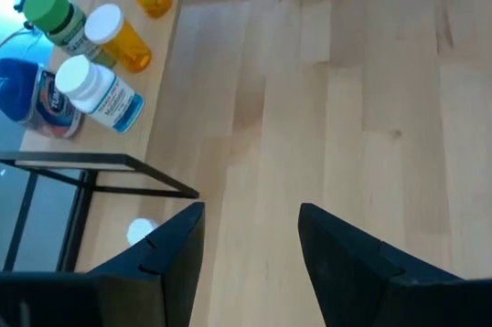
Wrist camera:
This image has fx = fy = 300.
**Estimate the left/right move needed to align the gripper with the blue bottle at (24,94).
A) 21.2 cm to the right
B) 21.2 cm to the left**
B

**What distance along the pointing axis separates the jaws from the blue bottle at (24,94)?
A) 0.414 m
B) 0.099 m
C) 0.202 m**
C

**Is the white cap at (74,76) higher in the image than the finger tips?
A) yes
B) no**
A

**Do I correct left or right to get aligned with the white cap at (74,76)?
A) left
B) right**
A

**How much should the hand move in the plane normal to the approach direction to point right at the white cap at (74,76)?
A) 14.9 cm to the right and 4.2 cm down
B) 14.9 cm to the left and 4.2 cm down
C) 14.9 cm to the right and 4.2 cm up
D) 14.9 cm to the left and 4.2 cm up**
D

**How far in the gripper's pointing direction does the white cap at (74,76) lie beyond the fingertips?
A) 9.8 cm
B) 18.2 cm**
B

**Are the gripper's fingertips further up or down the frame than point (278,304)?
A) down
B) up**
B

